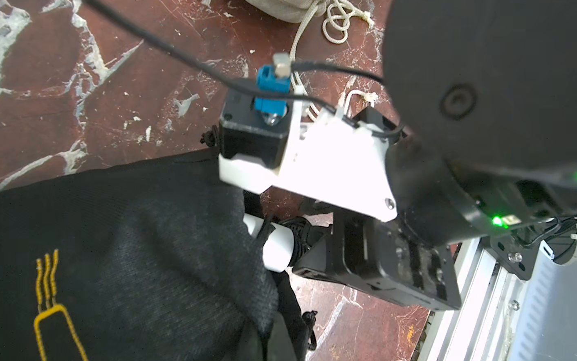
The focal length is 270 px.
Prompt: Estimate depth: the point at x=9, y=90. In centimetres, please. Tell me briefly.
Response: Approximately 18.1 centimetres.

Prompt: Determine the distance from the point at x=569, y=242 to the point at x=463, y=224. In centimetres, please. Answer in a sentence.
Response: It's about 38.9 centimetres.

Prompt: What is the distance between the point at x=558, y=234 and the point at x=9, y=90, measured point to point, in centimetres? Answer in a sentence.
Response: I get 59.7 centimetres.

